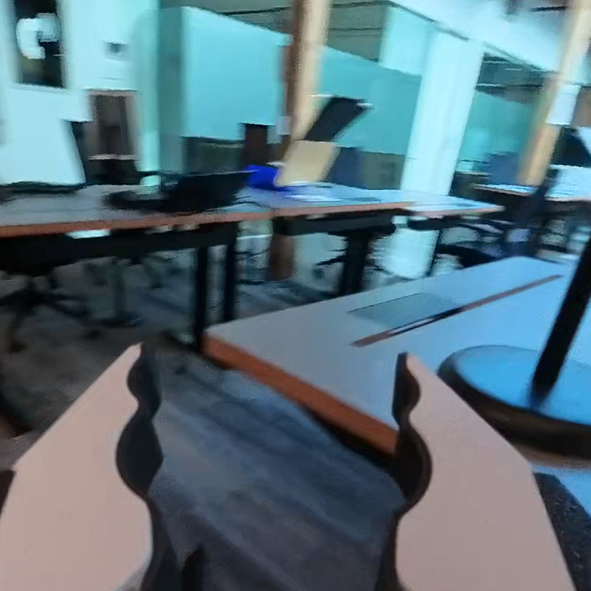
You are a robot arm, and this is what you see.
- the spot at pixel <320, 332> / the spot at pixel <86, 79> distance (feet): 15
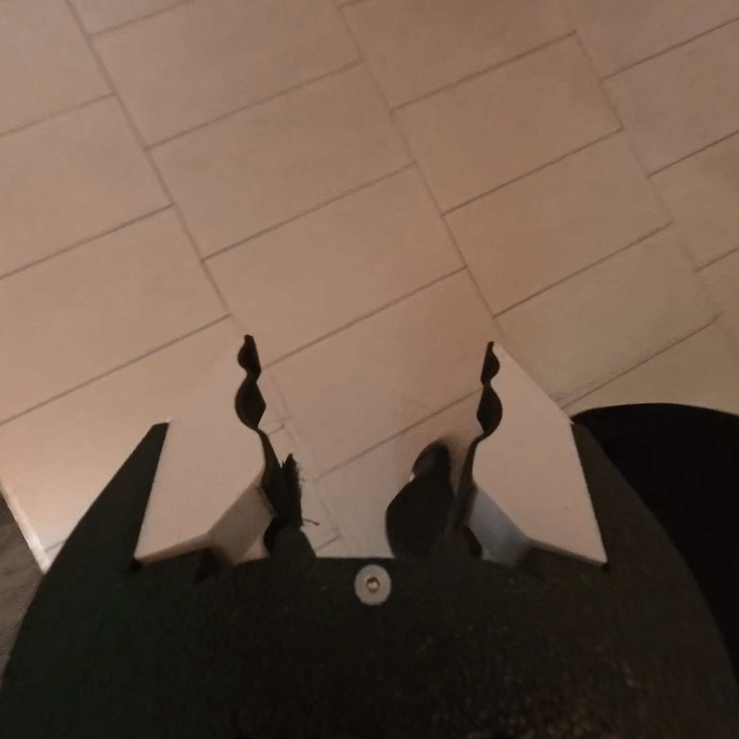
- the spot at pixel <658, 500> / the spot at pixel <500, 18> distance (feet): 4
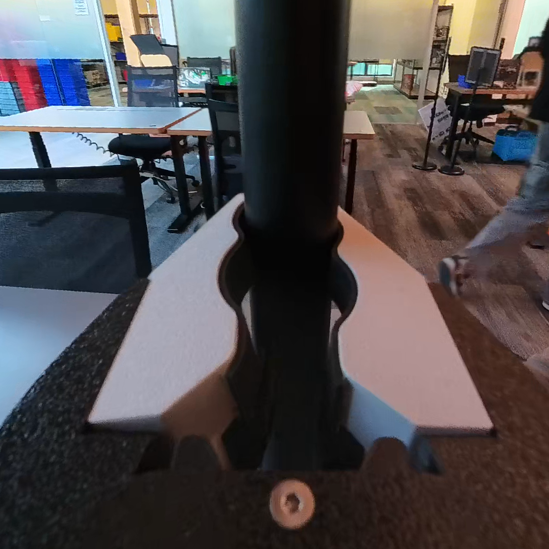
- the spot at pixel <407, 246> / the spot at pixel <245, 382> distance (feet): 8
